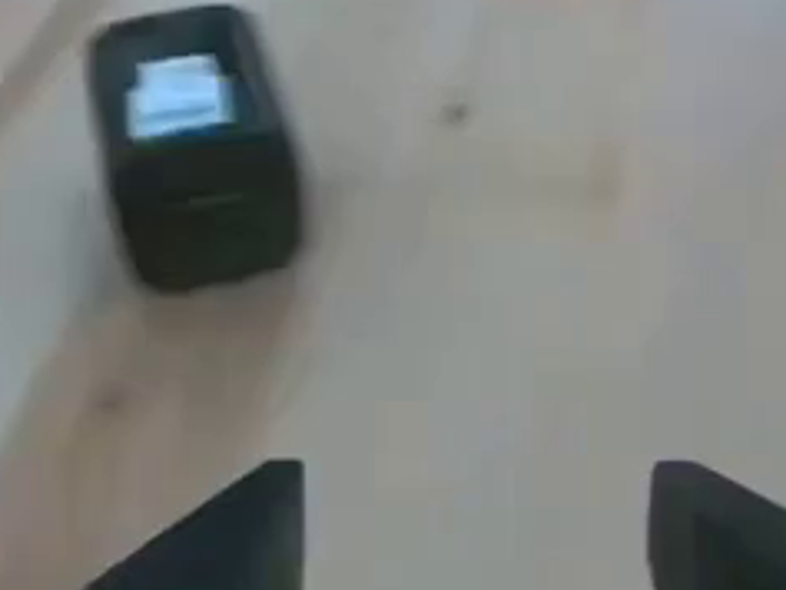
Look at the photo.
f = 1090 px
gripper opening for the small black charger block at (x=200, y=170): 0.030 m
the small black charger block at (x=200, y=170) overall length: 0.048 m
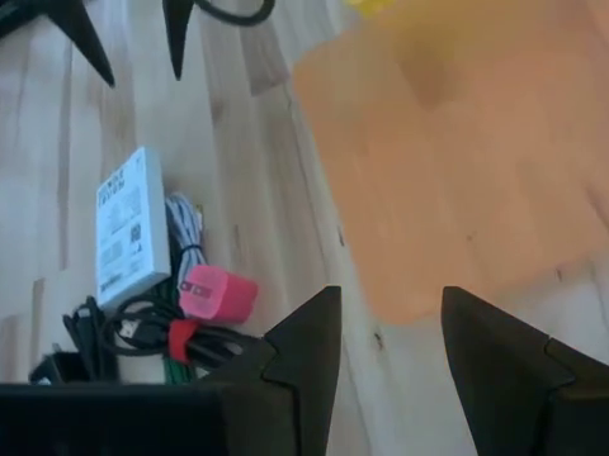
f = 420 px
gripper opening for the red-pink plug: 0.033 m
the red-pink plug overall length: 0.050 m
